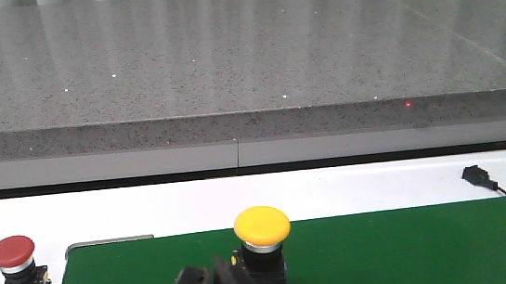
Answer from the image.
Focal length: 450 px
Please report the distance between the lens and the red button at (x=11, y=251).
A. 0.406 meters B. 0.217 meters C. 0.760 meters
A
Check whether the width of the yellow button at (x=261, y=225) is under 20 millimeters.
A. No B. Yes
A
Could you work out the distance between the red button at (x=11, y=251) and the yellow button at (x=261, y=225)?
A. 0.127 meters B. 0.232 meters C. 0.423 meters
B
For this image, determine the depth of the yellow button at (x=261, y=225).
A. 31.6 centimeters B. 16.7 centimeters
A
